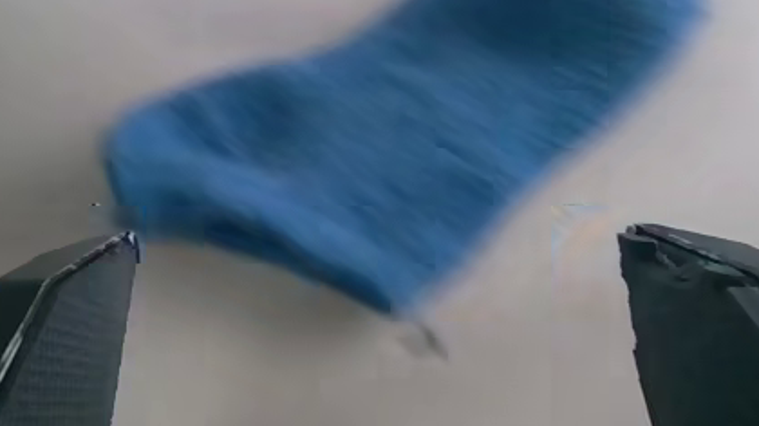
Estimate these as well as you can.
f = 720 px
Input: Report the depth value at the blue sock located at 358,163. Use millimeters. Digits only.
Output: 190
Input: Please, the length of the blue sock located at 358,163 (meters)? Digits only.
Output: 0.154
